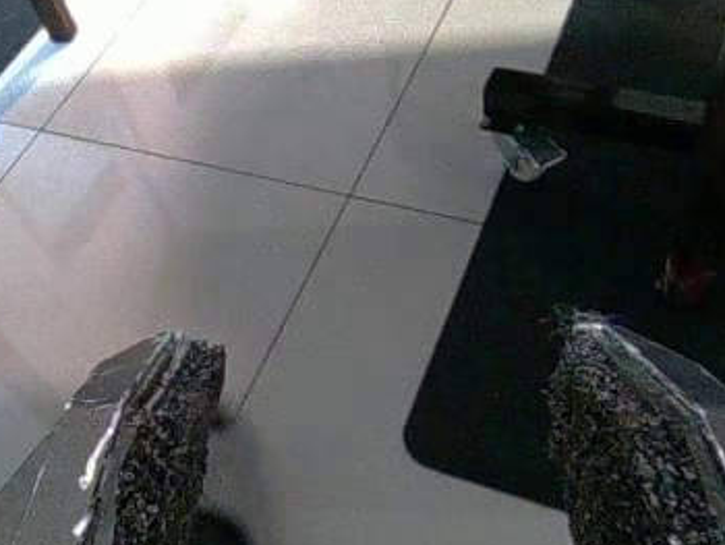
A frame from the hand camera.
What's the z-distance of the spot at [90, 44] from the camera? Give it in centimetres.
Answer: about 132.4 cm
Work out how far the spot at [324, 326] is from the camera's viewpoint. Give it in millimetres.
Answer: about 980 mm
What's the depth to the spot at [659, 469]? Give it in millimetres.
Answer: about 83 mm
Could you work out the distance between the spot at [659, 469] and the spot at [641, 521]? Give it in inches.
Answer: about 0.2 in
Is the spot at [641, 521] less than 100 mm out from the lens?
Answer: yes
